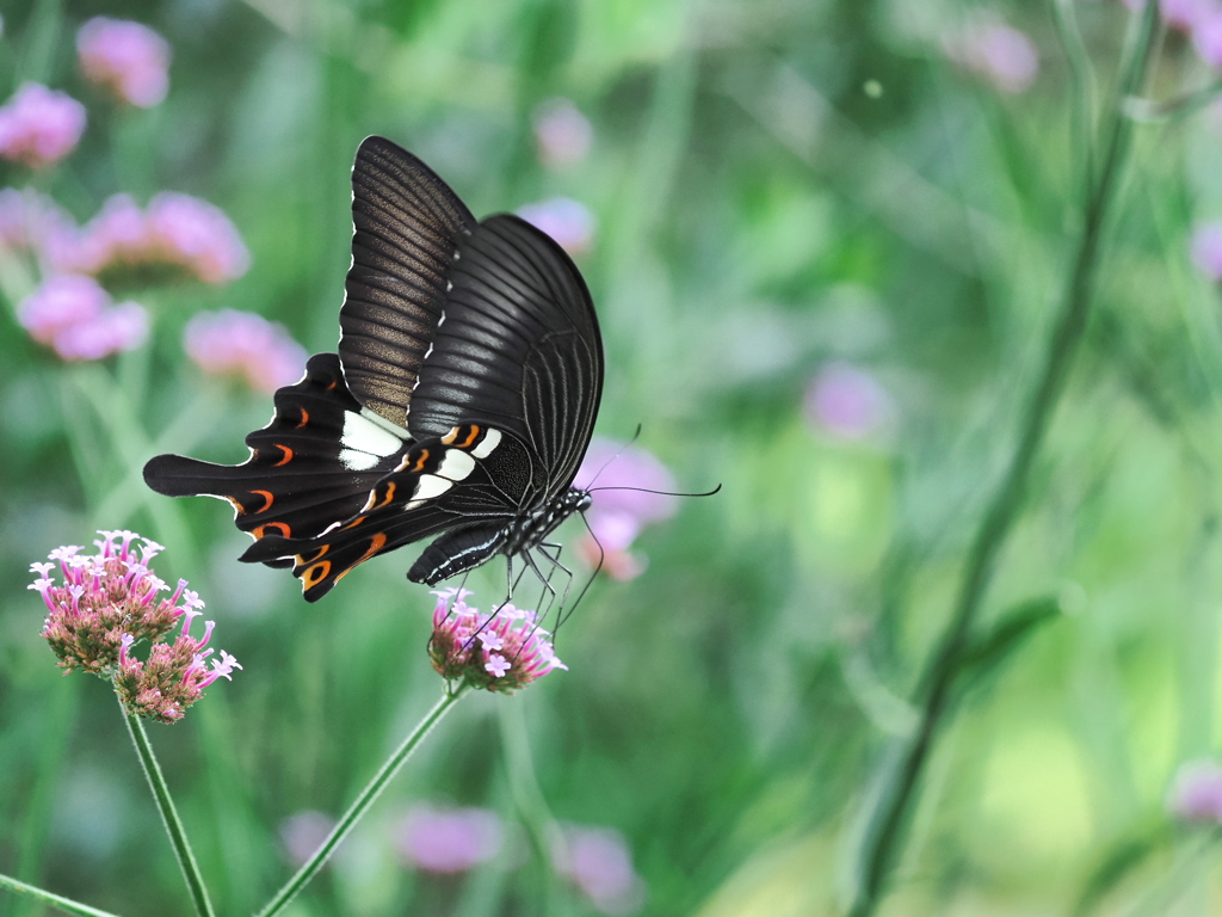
Who's farther from the camera here, the surface at column 560, row 354 or the pink flower cluster at column 124, row 619? Answer: The surface at column 560, row 354
Which of these is closer to the viewer: the surface at column 613, row 16 or the surface at column 455, row 233? Answer: The surface at column 455, row 233
What is the distance between the camera and the black butterfly at column 423, row 398? Answer: Approximately 0.327 metres
What's the 3D distance the pink flower cluster at column 124, row 619 to the black butterfly at column 423, row 398? Answer: Approximately 0.080 metres
How far does the surface at column 304, row 542 lie from the point of view of this shot? Answer: Approximately 0.307 metres
